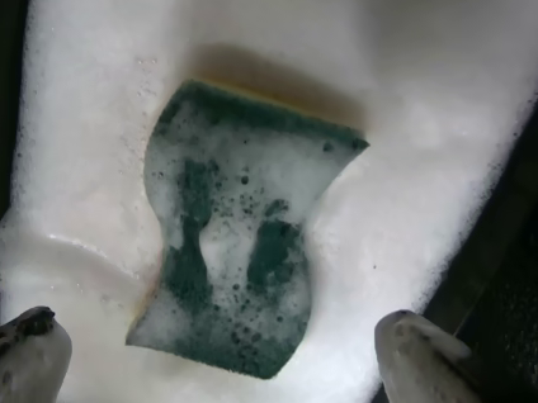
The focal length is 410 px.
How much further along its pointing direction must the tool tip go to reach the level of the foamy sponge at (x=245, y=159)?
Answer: 6.2 centimetres
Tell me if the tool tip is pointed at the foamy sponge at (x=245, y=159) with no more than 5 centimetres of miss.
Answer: Yes
